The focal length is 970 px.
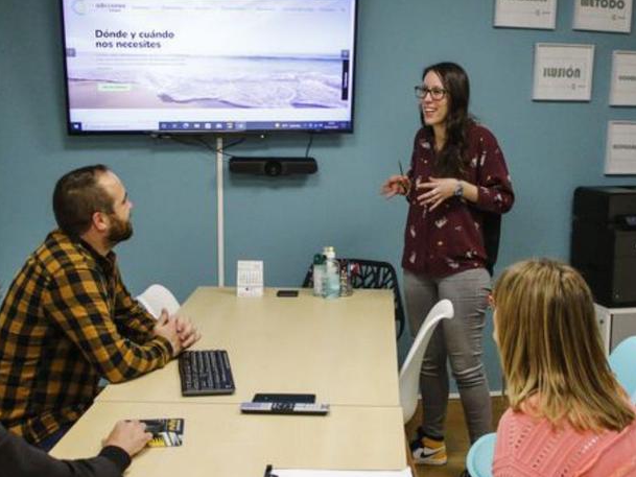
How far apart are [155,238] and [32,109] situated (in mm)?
810

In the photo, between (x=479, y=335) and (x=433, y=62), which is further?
(x=433, y=62)

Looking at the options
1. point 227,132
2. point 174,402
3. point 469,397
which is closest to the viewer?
point 174,402

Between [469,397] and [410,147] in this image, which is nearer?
[469,397]

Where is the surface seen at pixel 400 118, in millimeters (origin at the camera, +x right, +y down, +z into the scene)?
(389, -563, 4552)

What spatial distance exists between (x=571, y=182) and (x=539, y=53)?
2.08 ft

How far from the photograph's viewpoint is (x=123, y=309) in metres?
3.03

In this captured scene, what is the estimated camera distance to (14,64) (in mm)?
4510

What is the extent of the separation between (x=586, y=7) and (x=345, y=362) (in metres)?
2.47

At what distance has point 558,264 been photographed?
1.93m

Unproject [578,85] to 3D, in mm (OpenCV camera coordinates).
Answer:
(1233, -727, 4563)

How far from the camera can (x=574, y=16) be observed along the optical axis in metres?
4.51

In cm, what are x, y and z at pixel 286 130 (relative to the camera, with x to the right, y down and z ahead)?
(-14, -50, 451)

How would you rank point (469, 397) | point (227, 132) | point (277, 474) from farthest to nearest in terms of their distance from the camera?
point (227, 132)
point (469, 397)
point (277, 474)

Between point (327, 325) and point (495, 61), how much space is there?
70.8 inches

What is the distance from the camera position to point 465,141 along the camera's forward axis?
3.65 metres

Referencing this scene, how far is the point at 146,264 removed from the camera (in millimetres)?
4666

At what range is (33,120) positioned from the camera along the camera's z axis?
14.9 ft

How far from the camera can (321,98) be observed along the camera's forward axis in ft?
14.6

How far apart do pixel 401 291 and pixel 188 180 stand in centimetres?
113

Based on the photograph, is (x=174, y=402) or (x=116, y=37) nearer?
(x=174, y=402)

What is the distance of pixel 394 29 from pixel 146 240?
1528 mm

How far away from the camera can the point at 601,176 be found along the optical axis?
466 cm
